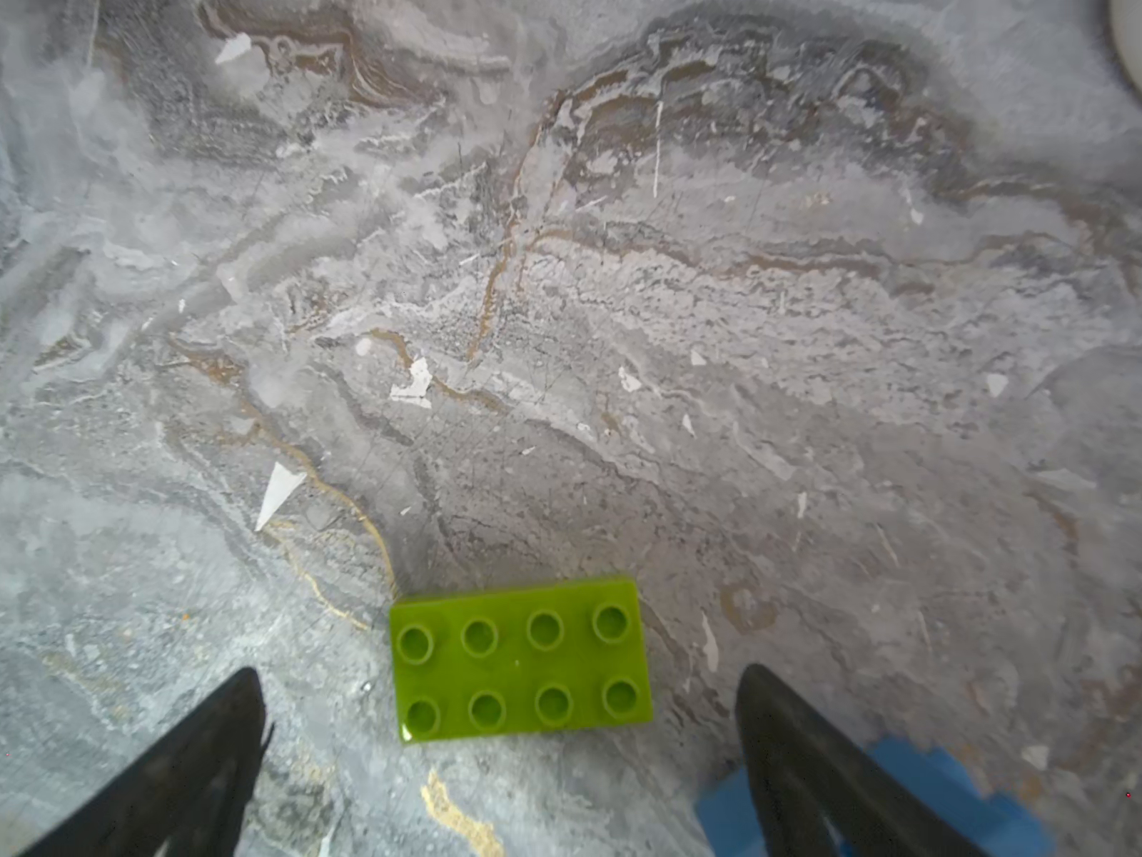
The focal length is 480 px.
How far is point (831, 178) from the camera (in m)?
0.14
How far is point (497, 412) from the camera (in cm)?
14.1
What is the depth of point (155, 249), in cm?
15.5
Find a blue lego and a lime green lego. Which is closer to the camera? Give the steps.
Blue lego: at (996, 823), depth ~ 9.3 cm
Lime green lego: at (529, 658), depth ~ 12.1 cm
Compare the depths: 9.3 < 12.1
Closer to the camera: blue lego
